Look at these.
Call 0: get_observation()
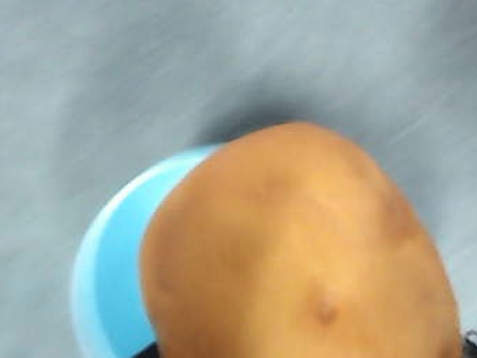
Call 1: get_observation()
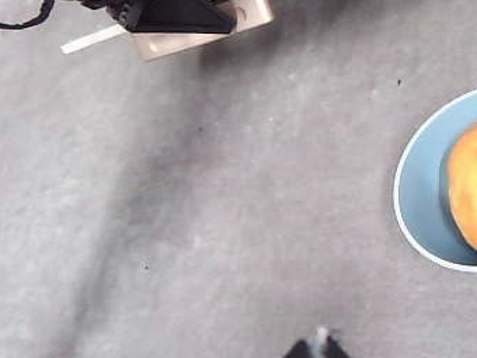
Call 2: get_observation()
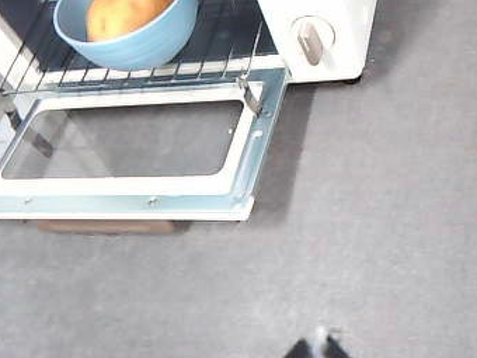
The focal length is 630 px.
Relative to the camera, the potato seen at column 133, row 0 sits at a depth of 53.1 cm.
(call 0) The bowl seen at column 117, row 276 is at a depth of 26.3 cm.
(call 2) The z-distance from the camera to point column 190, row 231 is 55.0 cm.
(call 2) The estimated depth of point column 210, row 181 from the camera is 52.5 cm.
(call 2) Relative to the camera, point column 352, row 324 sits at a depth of 44.3 cm.
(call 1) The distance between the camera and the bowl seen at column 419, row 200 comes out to 40.0 cm.
